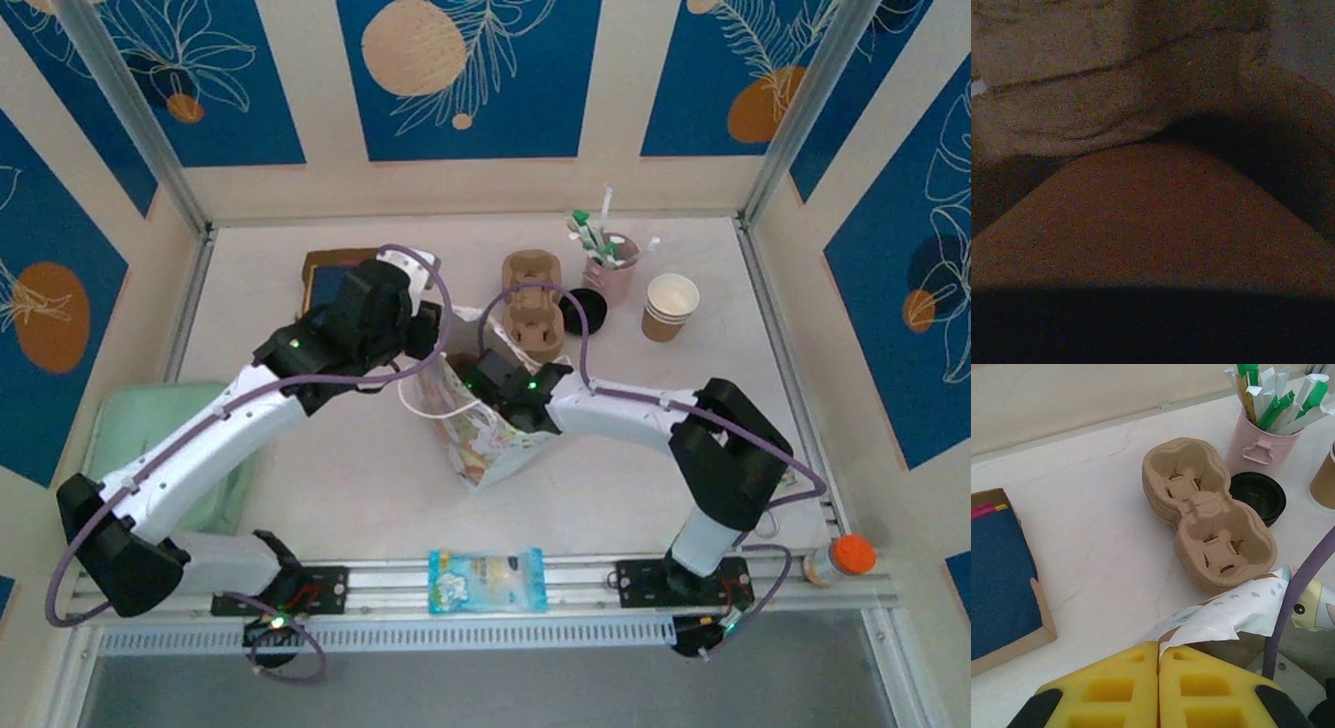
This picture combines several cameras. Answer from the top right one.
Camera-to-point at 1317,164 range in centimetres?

10 cm.

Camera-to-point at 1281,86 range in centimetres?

9 cm.

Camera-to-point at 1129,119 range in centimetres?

9 cm.

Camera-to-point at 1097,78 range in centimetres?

9 cm.

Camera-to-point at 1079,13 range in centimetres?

9 cm.

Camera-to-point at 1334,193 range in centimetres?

10 cm.

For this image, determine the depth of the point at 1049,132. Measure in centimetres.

10 cm.

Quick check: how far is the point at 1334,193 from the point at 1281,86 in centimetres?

3 cm.

